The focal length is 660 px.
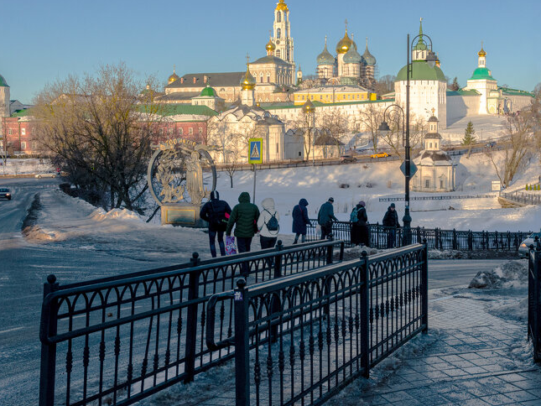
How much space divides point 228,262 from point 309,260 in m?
2.46

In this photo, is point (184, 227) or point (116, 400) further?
point (184, 227)

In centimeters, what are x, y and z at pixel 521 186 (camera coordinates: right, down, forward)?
(2881, -180, 7313)

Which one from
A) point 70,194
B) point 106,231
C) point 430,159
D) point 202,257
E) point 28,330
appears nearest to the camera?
point 28,330

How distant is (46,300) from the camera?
468 cm

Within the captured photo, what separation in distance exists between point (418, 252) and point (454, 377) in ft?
5.78

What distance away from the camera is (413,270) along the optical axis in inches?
282

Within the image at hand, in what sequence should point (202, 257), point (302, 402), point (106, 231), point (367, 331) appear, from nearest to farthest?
1. point (302, 402)
2. point (367, 331)
3. point (202, 257)
4. point (106, 231)

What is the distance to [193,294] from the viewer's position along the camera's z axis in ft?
20.7

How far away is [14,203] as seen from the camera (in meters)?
46.9

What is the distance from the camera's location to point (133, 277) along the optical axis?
18.1 ft

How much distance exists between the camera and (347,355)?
645cm

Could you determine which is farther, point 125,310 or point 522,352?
point 125,310

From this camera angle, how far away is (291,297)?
497cm

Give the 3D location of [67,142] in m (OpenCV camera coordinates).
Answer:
(-13.00, -3.99, 44.61)

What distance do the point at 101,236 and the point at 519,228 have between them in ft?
97.8

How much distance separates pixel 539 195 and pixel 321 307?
5889 centimetres

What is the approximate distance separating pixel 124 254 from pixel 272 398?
1483 cm

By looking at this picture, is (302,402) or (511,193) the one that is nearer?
(302,402)

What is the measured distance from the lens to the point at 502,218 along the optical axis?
150ft

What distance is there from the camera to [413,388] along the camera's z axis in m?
5.61

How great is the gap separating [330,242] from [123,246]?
13351 mm

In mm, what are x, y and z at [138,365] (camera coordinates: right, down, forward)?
(-1300, 1624, 6972)
